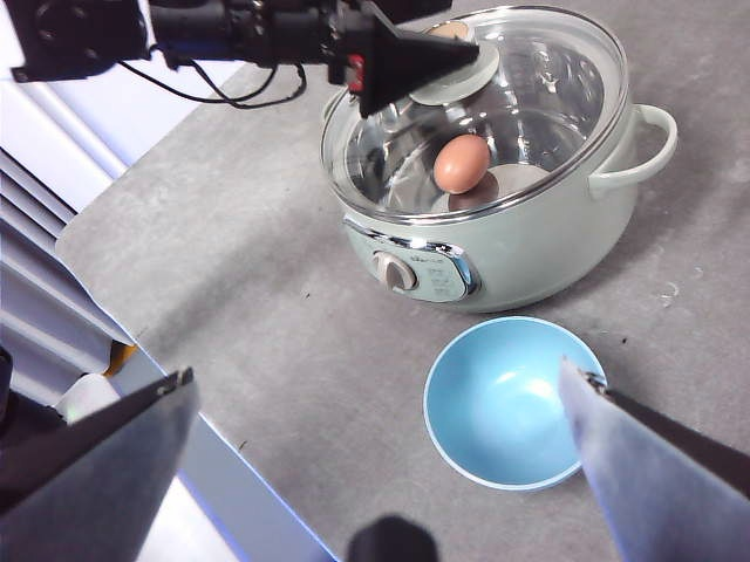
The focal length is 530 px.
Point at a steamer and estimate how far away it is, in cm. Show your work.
Pixel: (527, 256)
Edges: (359, 255), (627, 65)
Span in the image = √((627 - 359)² + (255 - 65)²) = 329 px
Actual span ≈ 23.6 cm
Distance = focal length · actual span / span in the image = 530 · 23.6 / 329 = 38.0 cm
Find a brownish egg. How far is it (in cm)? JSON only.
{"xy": [462, 163], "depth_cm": 45.1}
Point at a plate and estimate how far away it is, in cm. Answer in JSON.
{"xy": [499, 405], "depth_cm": 39.2}
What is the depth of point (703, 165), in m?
0.46
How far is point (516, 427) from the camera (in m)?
0.38
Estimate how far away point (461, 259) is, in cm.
36.8
